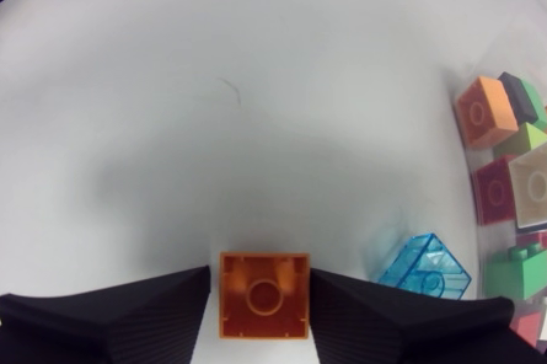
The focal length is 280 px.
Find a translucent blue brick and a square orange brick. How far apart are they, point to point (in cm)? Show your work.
Translucent blue brick: at (425, 266), depth ≈ 9.8 cm
Square orange brick: at (264, 305), depth ≈ 11.0 cm
Difference across the image ≈ 6.8 cm
Depth difference = 11.0 − 9.8 = 1.2 cm
Straight-line distance = √(difference across the image² + depth difference²) = √(6.8² + 1.2²) = 6.9 cm
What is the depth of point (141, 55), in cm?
14.1
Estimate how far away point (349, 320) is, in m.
0.075
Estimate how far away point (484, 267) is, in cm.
11.0
